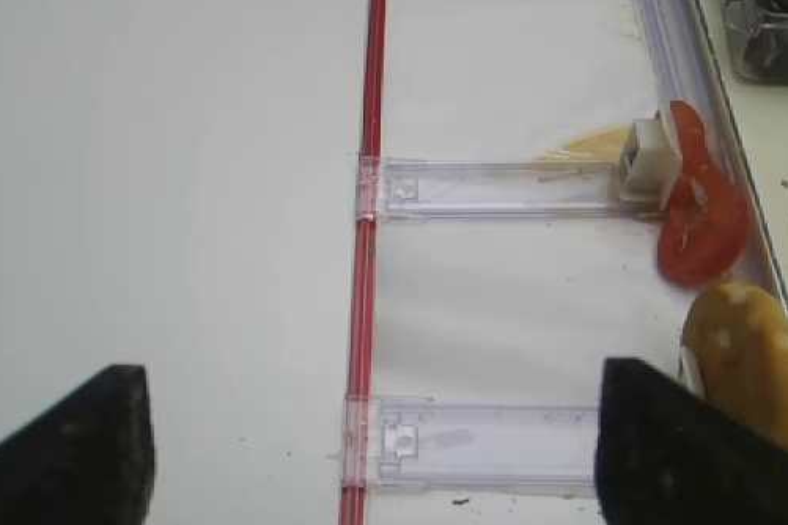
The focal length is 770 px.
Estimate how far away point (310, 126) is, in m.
0.437
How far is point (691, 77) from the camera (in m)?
0.437
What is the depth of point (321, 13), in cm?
48.9
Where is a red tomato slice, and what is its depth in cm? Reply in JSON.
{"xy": [705, 230], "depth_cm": 34.8}
